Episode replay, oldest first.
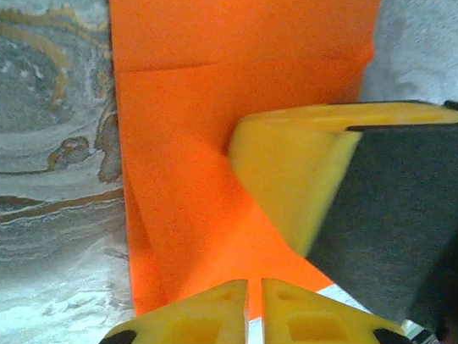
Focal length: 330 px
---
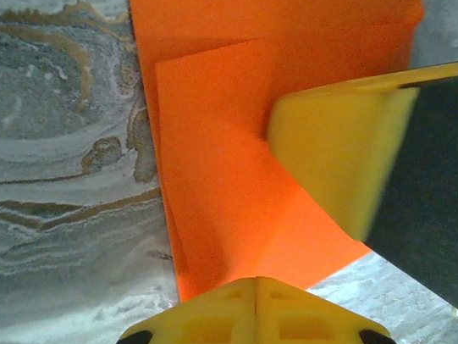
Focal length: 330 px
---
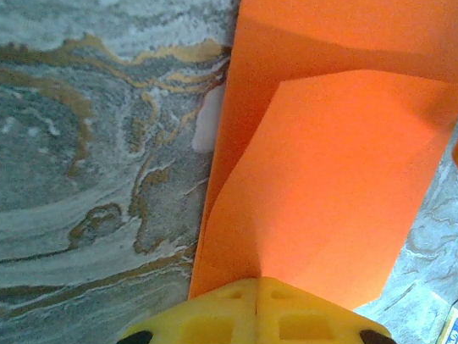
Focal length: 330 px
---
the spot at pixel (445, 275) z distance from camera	189 mm
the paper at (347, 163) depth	82 mm
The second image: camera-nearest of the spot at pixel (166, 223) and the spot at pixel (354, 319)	the spot at pixel (354, 319)
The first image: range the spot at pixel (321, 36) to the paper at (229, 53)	38 mm
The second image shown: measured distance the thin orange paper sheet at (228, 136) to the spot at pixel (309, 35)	37 mm
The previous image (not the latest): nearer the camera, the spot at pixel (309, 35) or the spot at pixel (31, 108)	the spot at pixel (31, 108)
